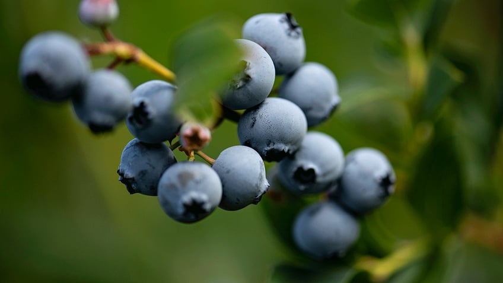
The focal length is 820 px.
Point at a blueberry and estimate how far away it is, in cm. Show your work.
Position in the image: (53, 66)
Opposite edges: (28, 40), (79, 92)
Size in pixels = sqrt((79 - 28)**2 + (92 - 40)**2) = 73 px
Real size ~ 1.4 cm
Depth = focal length * real size / size in pixels = 820 * 1.4 / 73 = 15.7 cm
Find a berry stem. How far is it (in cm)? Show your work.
Position in the image: (130, 56)
Opposite edges: (86, 44), (175, 75)
Size in pixels = sqrt((175 - 86)**2 + (75 - 44)**2) = 94 px
Real size ~ 2.1 cm
Depth = focal length * real size / size in pixels = 820 * 2.1 / 94 = 18.3 cm
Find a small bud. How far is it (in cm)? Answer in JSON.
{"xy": [194, 136], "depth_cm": 16.8}
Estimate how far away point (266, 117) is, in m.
0.183
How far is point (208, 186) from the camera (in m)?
0.170
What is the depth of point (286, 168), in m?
0.204
